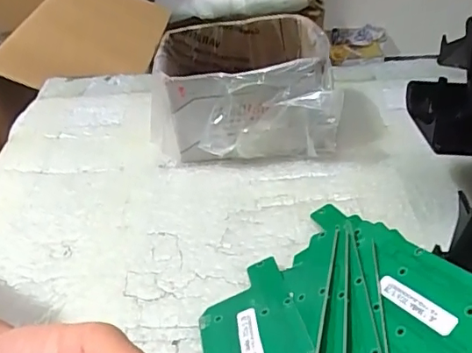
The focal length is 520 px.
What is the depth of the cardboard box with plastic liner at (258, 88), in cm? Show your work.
Edges: (151, 97), (343, 97)
Physical size ≈ 15.8 cm
Size in the image = 343 - 151 = 192 px
Distance = focal length · physical size / size in the image = 520 · 15.8 / 192 = 42.8 cm
